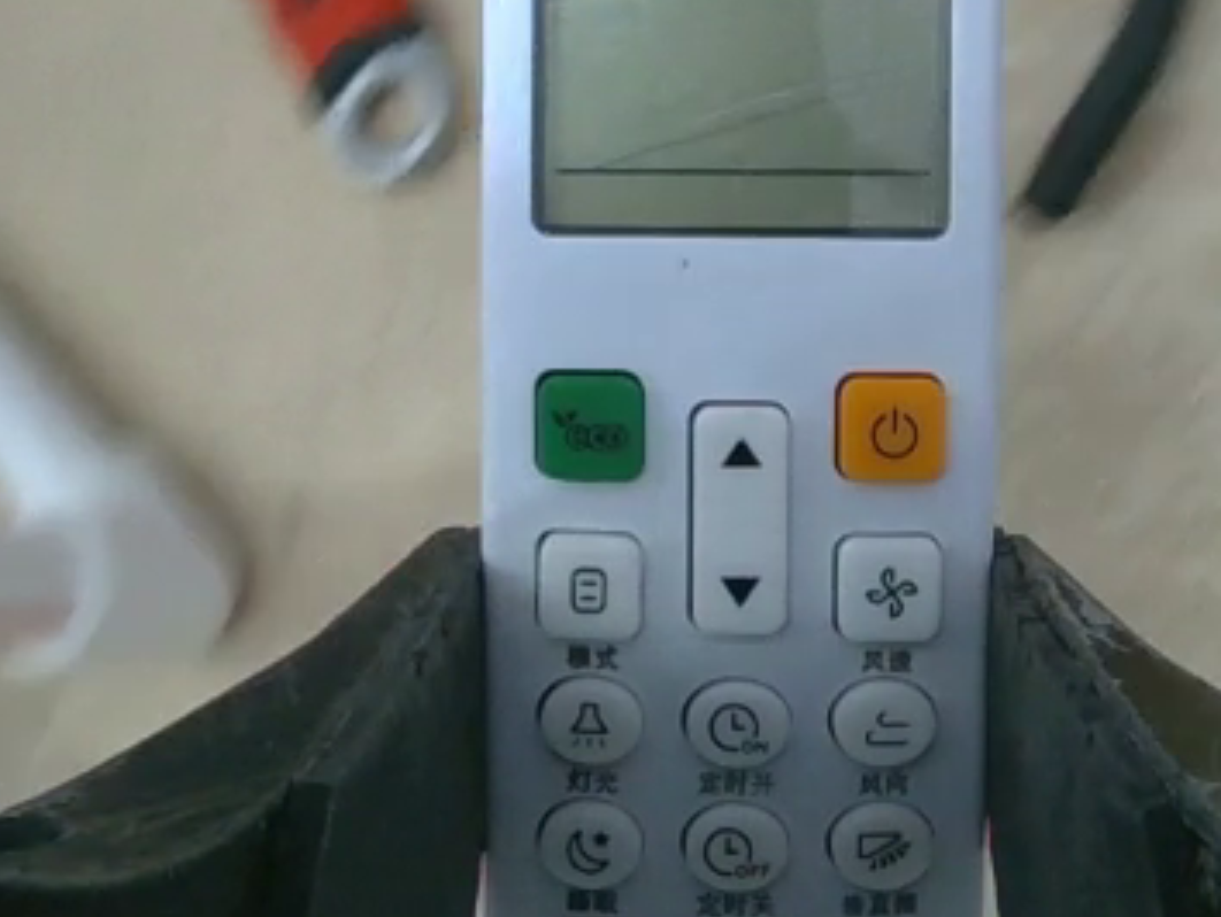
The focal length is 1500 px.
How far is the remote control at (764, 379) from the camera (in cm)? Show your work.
True span ≈ 4.4 cm
Opposite edges: (485, 378), (999, 380)
Span in the image = √((999 − 485)² + (380 − 378)²) = 514 px
Distance = focal length × true span / span in the image = 1500 × 4.4 / 514 = 12.8 cm
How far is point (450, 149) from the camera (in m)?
0.345
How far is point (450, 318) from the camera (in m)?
0.339
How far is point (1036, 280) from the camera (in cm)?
29.0
